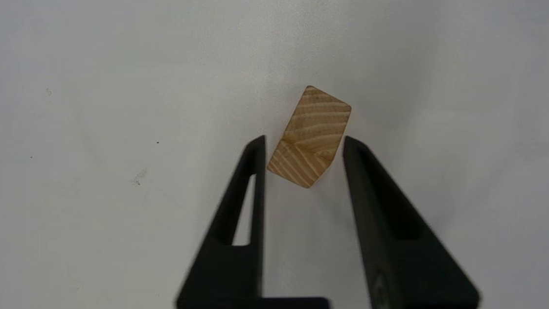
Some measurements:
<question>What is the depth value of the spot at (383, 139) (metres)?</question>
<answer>About 0.156 m.</answer>
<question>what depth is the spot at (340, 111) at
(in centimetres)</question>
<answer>15.1 cm from the camera.</answer>
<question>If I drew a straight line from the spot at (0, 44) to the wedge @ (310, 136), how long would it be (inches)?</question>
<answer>It's about 6.6 in.</answer>
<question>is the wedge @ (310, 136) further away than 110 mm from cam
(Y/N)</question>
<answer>Y</answer>
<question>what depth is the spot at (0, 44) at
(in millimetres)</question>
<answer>Its depth is about 168 mm.</answer>
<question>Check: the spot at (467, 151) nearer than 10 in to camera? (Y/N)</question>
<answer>Y</answer>
